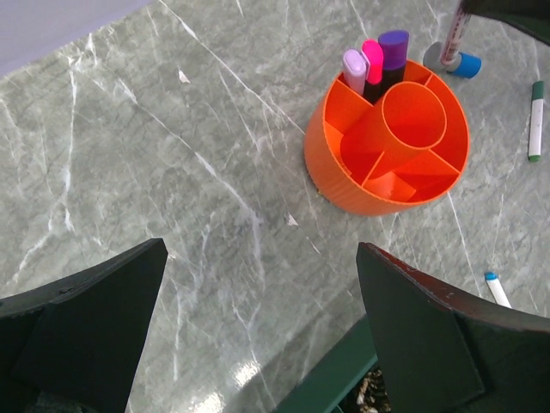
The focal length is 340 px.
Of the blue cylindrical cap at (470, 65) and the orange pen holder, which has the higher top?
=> orange pen holder
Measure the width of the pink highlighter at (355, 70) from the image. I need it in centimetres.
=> 2
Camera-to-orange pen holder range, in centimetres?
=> 29
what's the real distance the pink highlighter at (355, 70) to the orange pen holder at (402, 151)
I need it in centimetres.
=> 8
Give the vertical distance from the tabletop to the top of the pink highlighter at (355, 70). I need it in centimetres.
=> 13
